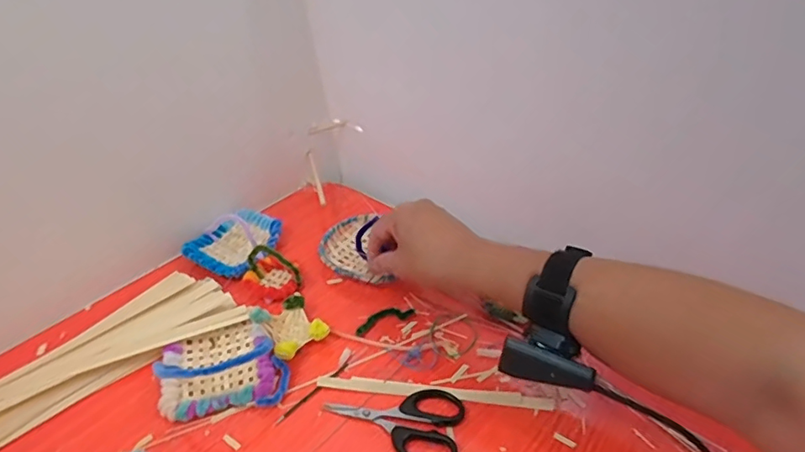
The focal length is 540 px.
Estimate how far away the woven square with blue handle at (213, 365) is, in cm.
46.8
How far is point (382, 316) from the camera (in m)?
0.524
